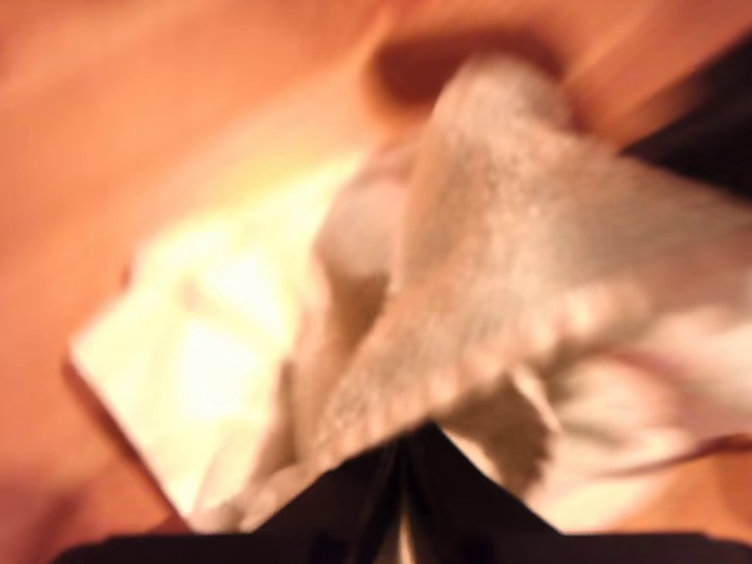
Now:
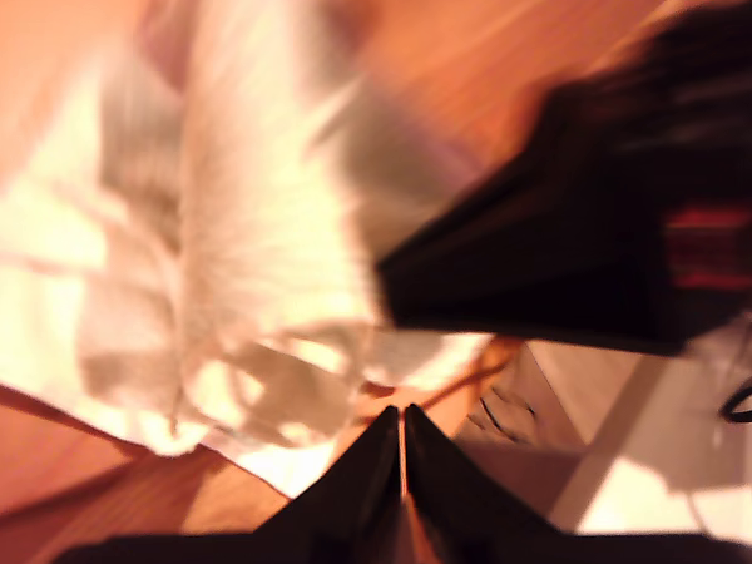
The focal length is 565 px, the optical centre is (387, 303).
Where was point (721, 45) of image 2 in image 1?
moved
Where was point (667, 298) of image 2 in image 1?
out of view
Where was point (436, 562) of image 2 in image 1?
on the gripper
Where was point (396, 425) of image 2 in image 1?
on the gripper
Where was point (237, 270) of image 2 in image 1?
hidden
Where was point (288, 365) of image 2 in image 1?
hidden
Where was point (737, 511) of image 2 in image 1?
out of view
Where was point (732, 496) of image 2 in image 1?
out of view
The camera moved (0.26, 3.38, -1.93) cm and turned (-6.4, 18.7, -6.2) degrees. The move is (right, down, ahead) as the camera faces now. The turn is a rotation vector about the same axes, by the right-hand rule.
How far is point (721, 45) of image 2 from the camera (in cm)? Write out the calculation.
In image 1: it moved, so can't triangulate
Estimated depth ≈ 13.2 cm
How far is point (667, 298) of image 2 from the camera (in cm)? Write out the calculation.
In image 1: out of view, so can't triangulate
Estimated depth ≈ 13.8 cm
